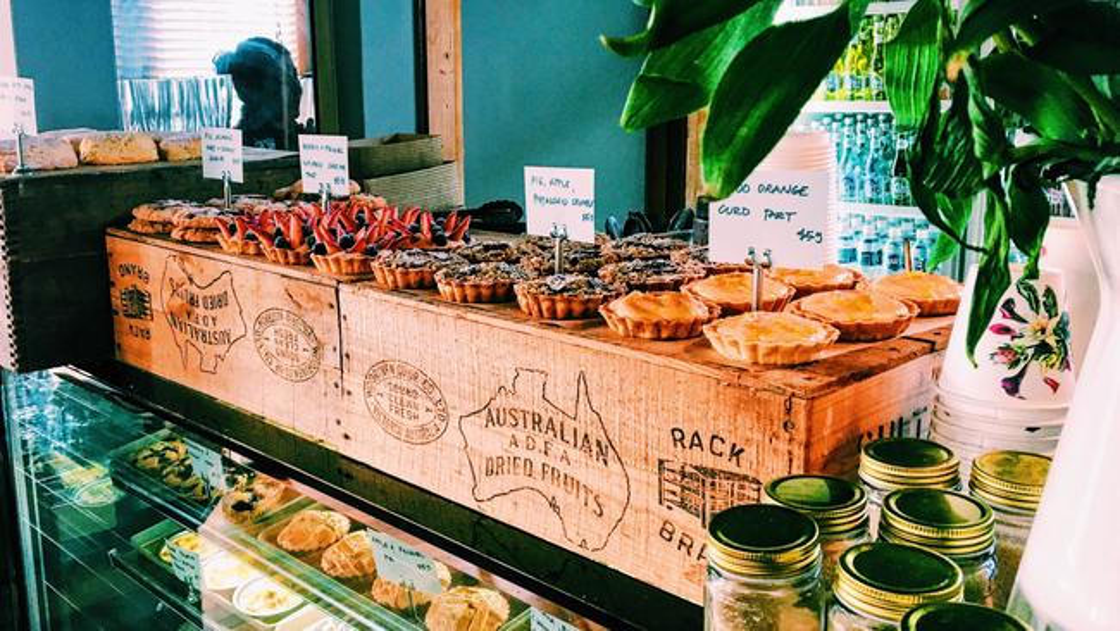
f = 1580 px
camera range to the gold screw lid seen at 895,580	938 millimetres
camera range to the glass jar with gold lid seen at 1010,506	1033 millimetres
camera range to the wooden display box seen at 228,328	1796 millimetres
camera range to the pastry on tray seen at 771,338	1257 millimetres
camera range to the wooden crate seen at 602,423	1338 millimetres
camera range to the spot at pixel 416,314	1507 millimetres
